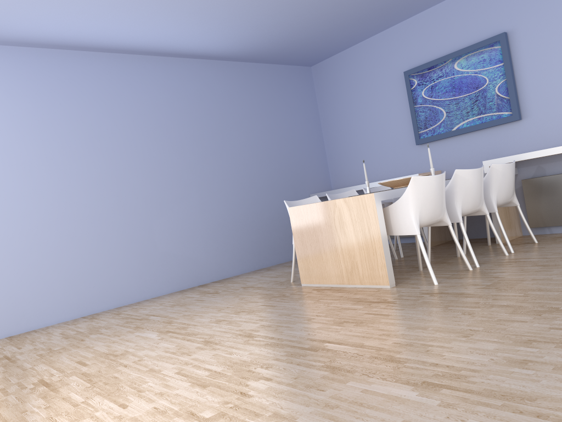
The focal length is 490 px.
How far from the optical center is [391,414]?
5.25ft

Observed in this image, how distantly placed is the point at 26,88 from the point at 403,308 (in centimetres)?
406

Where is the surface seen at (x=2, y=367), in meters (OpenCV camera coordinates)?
(-1.85, 1.04, 3.23)

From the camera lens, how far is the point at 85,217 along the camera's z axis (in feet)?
16.2

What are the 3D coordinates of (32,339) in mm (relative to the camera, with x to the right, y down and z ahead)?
(-2087, 1074, 4080)

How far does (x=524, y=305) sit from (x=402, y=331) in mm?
679

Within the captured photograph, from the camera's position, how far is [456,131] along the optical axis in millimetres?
5484

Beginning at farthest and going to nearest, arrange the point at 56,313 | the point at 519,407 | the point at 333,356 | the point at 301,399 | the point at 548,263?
1. the point at 56,313
2. the point at 548,263
3. the point at 333,356
4. the point at 301,399
5. the point at 519,407

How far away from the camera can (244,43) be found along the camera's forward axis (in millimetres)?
5716

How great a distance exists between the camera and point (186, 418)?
1852 millimetres

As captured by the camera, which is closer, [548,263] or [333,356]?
[333,356]

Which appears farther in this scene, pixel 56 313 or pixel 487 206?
pixel 56 313

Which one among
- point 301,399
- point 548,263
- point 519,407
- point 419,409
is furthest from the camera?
point 548,263

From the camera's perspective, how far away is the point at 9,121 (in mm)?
4585

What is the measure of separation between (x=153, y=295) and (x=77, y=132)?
1887 millimetres

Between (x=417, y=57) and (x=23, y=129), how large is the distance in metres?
4.38

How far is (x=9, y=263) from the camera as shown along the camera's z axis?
4.47 meters

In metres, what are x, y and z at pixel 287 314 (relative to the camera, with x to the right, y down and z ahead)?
(0.04, 0.71, 3.36)

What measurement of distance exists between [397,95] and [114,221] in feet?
12.1

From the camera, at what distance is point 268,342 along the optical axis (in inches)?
107

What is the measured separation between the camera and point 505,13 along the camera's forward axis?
4.97 m

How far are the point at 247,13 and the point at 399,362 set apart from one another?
3.92 meters

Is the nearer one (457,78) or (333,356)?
(333,356)
